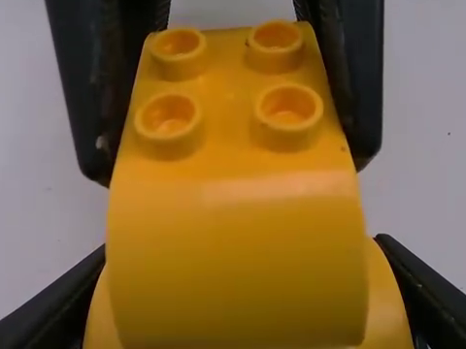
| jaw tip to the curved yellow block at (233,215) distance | 2 inches |
